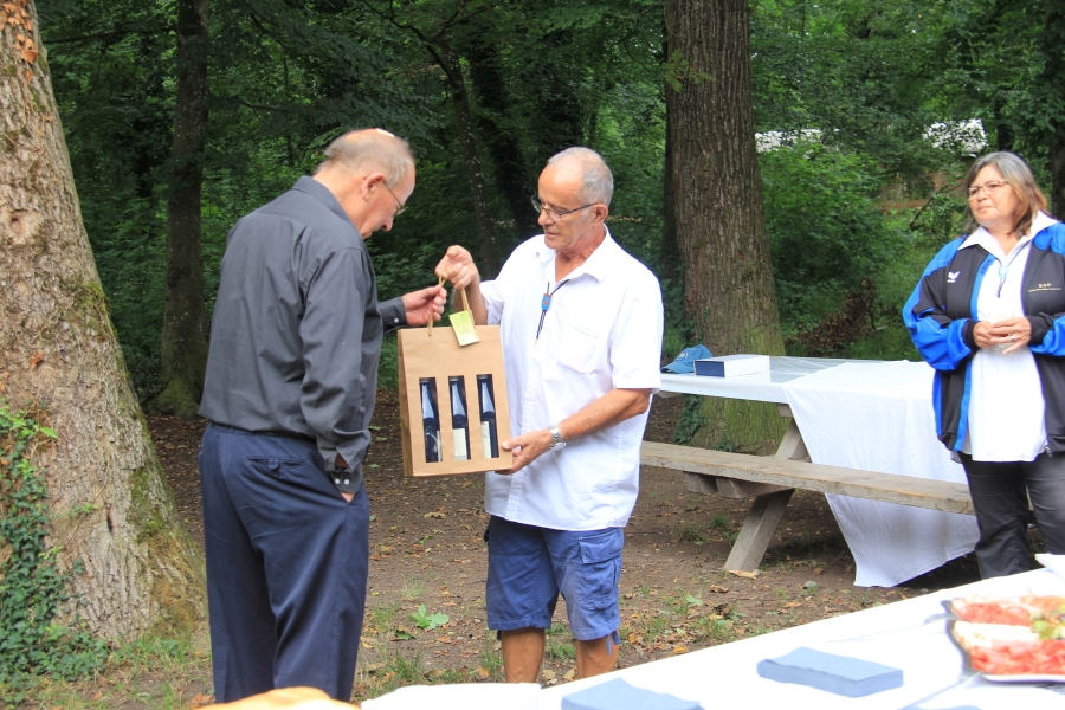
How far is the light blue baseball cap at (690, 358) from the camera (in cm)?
635.9
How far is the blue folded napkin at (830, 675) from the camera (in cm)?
173.2
